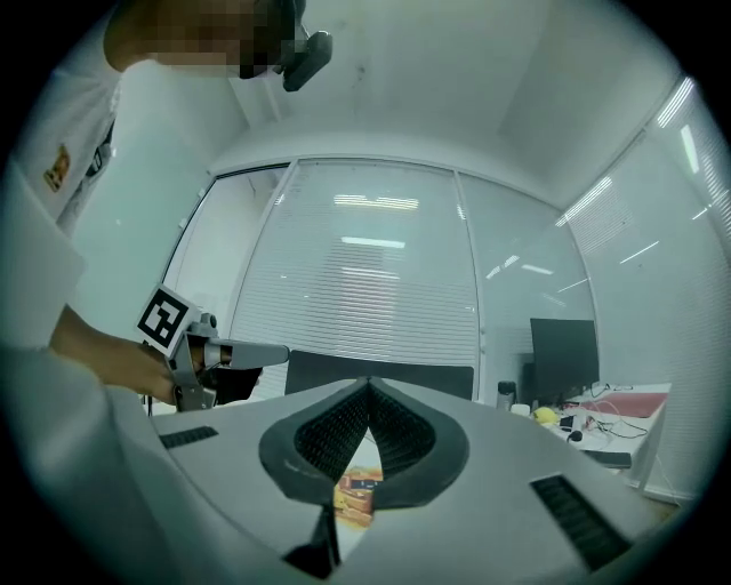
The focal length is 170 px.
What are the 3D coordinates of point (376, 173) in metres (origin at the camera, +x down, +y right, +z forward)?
(-0.875, 0.064, 1.110)

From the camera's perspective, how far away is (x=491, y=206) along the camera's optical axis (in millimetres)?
1033

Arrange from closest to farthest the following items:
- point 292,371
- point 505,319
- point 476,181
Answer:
point 292,371, point 505,319, point 476,181

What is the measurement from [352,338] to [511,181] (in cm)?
190.1

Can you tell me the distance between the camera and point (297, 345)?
725mm

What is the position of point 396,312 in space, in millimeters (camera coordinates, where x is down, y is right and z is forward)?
(92, 136, 785)

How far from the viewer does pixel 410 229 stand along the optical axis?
94.0 centimetres

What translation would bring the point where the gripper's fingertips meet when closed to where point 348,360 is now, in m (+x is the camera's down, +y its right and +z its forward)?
(0.231, -0.071, 0.583)

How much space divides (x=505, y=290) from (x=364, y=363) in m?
0.863

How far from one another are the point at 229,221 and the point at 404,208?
4.670 feet

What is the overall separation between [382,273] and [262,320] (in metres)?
0.637

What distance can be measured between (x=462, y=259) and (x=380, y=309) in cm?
53.9

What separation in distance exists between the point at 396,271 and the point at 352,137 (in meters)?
1.379

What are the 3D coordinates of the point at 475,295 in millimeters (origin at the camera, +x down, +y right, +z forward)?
(14, 565, 814)

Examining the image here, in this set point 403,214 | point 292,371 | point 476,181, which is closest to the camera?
point 292,371

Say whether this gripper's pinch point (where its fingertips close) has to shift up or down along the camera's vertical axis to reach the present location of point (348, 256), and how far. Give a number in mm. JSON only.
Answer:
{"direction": "up", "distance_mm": 240}

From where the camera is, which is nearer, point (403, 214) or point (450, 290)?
point (450, 290)

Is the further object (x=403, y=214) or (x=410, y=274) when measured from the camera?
(x=403, y=214)

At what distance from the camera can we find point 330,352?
0.715m

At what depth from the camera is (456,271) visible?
858mm

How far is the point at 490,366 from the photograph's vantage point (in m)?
0.699

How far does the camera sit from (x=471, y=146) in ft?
4.237

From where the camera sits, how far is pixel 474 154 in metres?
1.240

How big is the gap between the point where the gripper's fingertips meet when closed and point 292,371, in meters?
0.706

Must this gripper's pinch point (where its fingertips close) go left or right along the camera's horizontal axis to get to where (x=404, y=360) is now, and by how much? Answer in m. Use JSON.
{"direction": "right", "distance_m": 0.169}

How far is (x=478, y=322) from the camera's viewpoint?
767 mm

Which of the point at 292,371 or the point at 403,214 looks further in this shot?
the point at 403,214
